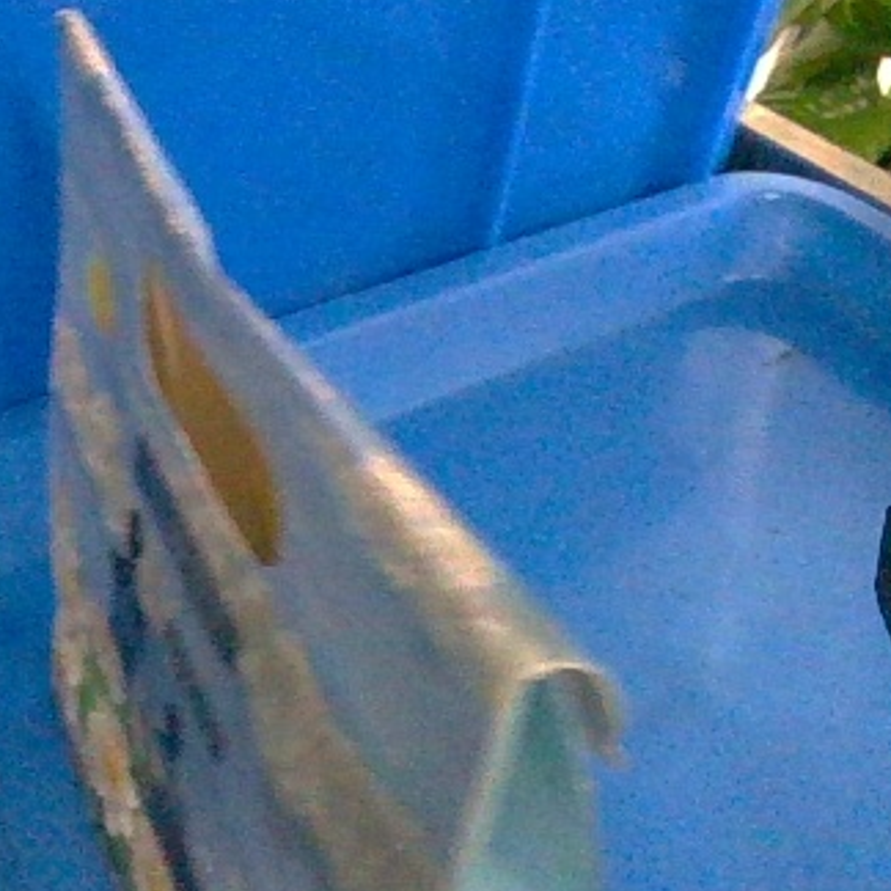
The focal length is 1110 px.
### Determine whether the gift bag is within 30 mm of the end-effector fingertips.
Yes.

